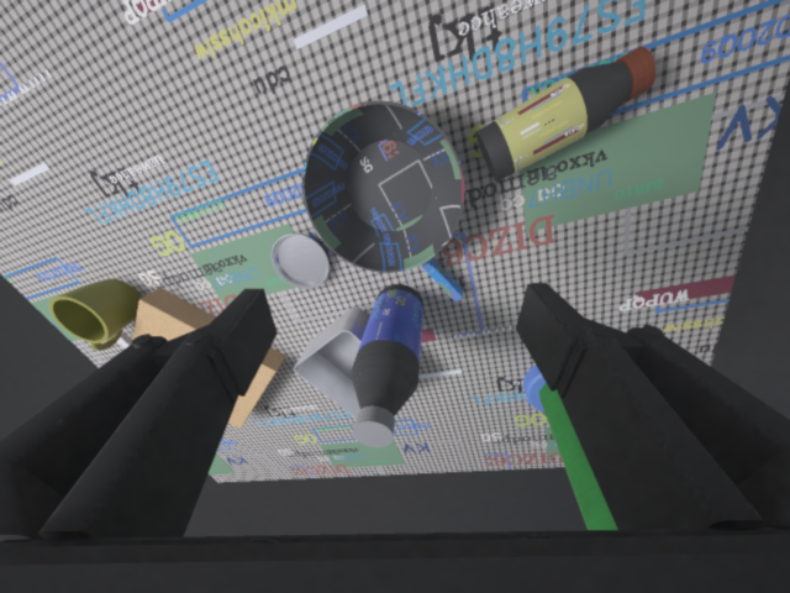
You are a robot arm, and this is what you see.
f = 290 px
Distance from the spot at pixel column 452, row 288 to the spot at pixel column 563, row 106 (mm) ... 176
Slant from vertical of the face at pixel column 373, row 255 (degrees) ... 26
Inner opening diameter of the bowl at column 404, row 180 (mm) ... 135
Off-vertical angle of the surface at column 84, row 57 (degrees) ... 90
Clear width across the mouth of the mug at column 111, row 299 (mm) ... 63
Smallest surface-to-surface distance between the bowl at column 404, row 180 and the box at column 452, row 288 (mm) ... 21
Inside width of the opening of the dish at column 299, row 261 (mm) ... 67
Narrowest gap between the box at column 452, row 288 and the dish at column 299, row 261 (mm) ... 108
